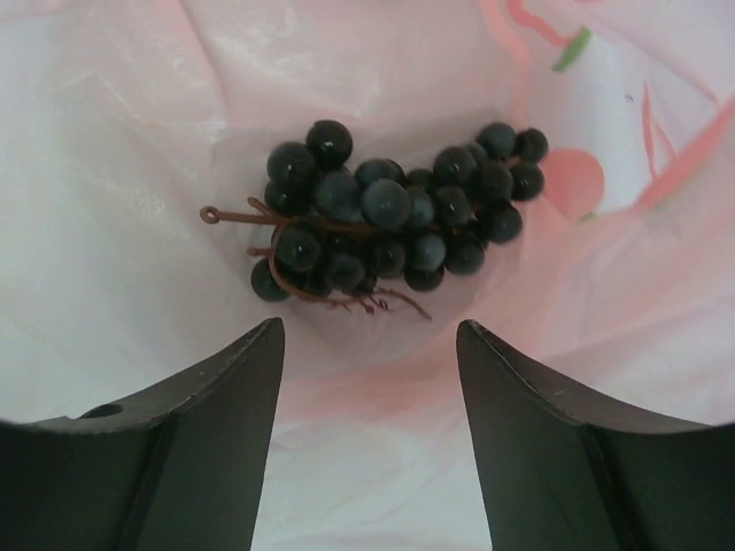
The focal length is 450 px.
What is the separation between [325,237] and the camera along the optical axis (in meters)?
0.171

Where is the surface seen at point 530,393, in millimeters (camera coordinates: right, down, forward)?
(30, 22, 86)

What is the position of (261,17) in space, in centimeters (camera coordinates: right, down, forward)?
(-4.3, -10.1, 17.3)

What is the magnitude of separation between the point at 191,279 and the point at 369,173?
82 mm

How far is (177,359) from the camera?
0.181 m

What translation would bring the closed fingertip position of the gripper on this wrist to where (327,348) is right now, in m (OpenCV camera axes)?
(-0.019, 0.015, 0.054)

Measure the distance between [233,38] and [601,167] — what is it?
0.672ft

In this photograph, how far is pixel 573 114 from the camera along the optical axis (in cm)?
24.0

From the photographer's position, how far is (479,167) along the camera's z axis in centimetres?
19.8

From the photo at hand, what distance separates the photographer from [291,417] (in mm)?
205

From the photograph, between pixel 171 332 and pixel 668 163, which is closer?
pixel 171 332

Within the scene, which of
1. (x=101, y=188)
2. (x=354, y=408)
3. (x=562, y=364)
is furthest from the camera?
(x=562, y=364)

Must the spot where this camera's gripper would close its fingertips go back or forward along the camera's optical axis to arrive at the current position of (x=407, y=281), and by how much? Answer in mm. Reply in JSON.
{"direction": "forward", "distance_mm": 46}

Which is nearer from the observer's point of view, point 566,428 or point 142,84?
point 566,428

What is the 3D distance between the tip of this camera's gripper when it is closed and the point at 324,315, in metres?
0.053

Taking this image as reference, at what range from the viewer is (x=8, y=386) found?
159 mm

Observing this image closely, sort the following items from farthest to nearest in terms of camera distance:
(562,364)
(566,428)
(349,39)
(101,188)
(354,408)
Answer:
(562,364) > (354,408) > (349,39) > (101,188) > (566,428)

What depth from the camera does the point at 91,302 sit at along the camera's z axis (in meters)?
0.166

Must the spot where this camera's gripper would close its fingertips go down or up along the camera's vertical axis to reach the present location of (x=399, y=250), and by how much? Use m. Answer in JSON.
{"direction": "up", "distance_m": 0.028}

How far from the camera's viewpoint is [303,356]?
20.1cm

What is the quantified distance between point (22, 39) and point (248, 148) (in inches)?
3.08

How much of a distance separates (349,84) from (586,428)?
0.168m

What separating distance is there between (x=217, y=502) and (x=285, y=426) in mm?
119

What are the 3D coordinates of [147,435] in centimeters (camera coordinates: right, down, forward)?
(-3.1, 2.2, 6.2)

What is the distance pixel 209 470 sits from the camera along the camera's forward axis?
0.276ft

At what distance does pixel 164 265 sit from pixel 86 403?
0.060 m
